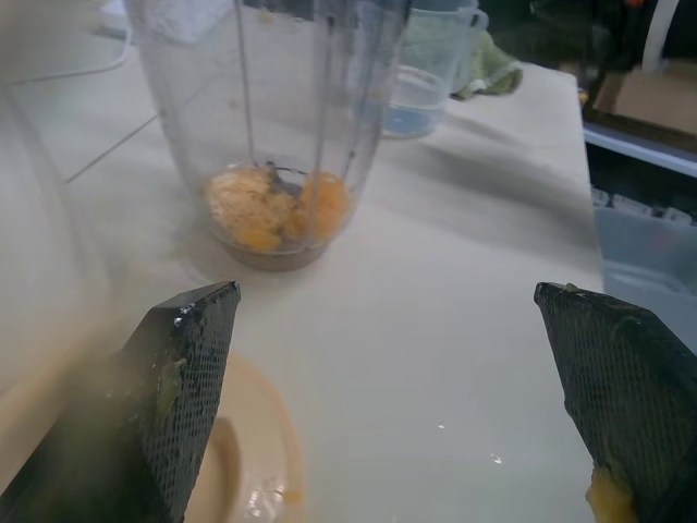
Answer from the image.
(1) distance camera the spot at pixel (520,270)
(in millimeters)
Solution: 293 mm.
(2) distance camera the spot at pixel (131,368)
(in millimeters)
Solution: 60 mm.
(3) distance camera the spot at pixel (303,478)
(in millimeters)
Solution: 180 mm.
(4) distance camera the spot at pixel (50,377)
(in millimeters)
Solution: 182 mm.
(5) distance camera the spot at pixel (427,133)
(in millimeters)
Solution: 408 mm.
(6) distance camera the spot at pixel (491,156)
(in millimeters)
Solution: 397 mm.
